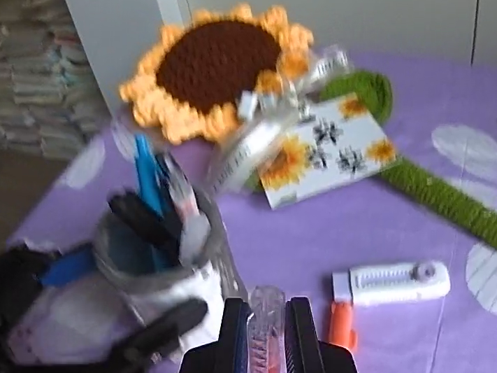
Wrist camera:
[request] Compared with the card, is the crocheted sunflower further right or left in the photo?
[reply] left
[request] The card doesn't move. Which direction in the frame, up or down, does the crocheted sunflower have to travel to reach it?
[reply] down
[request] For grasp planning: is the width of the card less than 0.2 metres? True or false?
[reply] true
